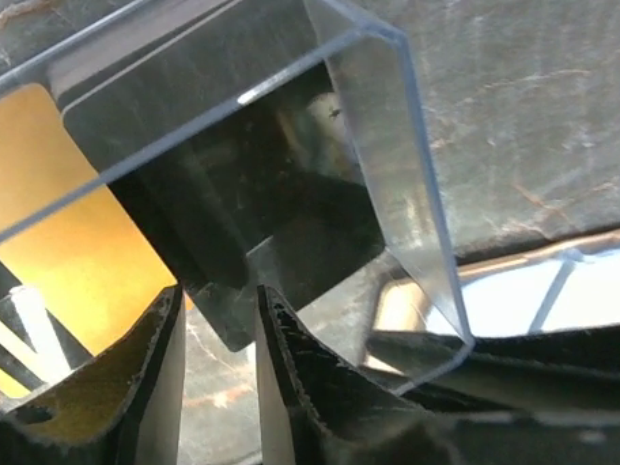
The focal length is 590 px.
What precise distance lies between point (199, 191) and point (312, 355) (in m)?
0.084

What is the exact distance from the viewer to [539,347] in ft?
0.462

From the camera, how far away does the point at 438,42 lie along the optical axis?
0.168 m

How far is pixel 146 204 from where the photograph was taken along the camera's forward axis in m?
0.163

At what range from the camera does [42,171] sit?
0.453ft

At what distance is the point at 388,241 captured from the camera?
213 millimetres

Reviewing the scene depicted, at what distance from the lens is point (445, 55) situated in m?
0.171

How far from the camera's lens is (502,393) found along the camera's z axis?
0.475ft

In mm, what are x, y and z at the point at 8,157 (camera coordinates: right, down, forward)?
(-73, -18, 135)

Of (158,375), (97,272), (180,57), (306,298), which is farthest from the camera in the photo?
(306,298)

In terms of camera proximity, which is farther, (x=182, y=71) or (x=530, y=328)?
(x=530, y=328)

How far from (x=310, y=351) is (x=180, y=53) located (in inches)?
3.26

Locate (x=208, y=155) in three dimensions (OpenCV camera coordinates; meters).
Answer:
(-0.029, -0.022, 0.164)

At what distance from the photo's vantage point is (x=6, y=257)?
6.10 inches

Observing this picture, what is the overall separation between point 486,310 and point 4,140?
0.191 meters

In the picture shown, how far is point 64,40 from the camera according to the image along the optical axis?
0.417 ft

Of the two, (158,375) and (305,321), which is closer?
(158,375)

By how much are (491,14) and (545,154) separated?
0.063 meters

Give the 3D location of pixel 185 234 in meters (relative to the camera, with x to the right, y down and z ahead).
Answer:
(-0.038, 0.001, 0.175)

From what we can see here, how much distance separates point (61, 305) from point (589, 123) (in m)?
0.183

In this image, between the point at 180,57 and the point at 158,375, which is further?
the point at 180,57

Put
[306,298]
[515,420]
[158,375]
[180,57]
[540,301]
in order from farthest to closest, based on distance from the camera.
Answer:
[540,301]
[306,298]
[180,57]
[158,375]
[515,420]
